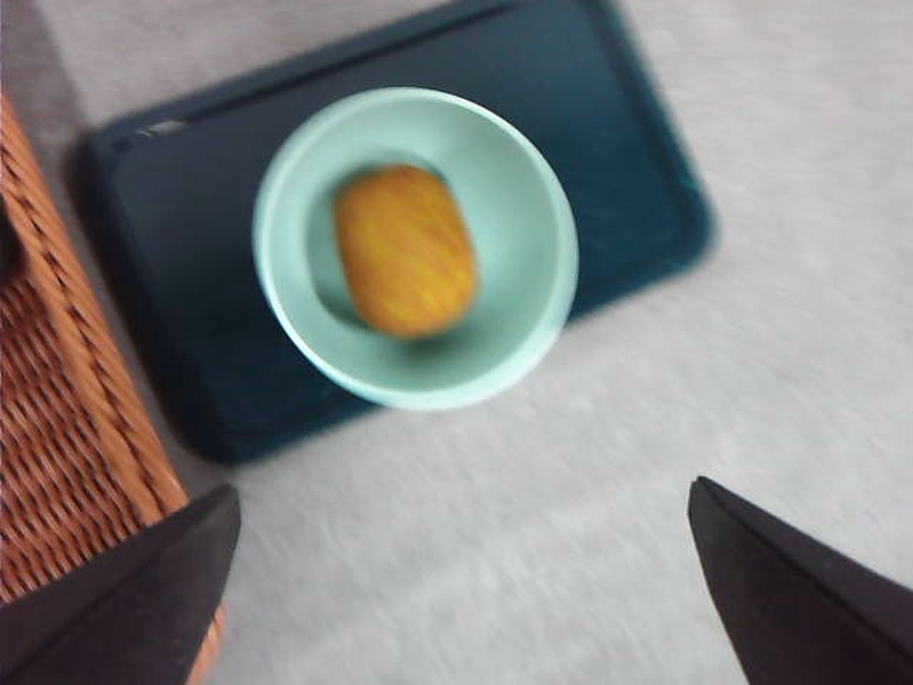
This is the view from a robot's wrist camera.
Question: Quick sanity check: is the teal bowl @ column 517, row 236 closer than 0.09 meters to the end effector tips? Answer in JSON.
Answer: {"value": false}

